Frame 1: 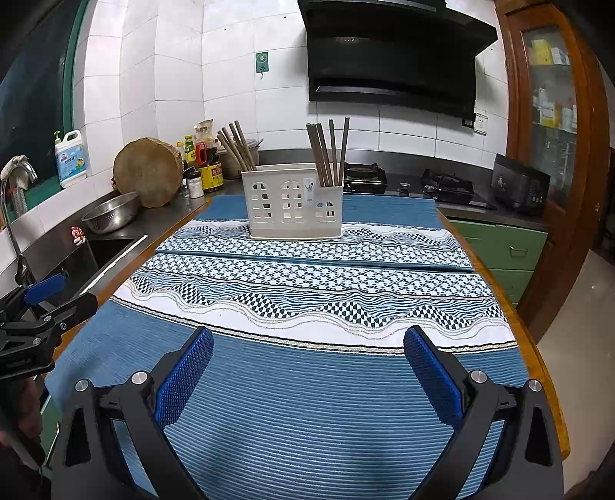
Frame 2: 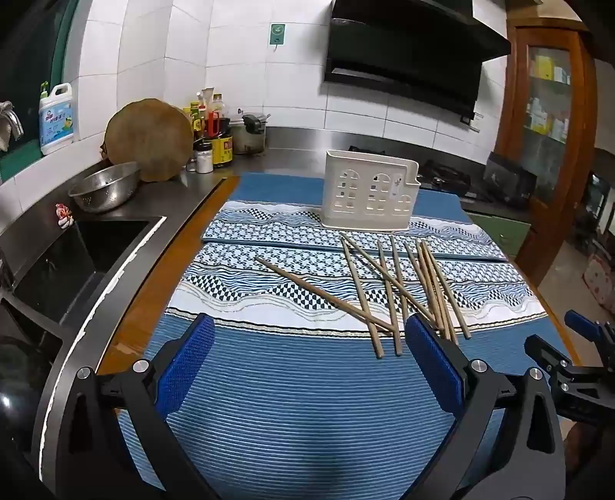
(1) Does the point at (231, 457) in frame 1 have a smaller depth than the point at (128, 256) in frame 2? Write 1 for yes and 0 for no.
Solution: 1
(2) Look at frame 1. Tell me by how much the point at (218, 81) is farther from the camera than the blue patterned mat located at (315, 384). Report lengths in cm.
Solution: ~77 centimeters.
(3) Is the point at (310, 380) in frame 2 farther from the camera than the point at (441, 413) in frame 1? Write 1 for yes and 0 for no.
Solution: 1
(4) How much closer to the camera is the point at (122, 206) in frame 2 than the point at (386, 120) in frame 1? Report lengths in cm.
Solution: 50 centimeters.
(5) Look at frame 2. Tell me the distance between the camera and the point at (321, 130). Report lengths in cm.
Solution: ~113 centimeters.
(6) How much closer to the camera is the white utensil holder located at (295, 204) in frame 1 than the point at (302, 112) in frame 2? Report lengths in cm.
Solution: 64 centimeters.
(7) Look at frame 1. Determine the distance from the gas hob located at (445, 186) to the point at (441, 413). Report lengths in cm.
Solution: ~110 centimeters.
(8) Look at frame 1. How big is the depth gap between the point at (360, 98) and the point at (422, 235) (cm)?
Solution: ~48 centimeters.
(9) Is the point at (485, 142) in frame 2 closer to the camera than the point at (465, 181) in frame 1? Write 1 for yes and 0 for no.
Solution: 0
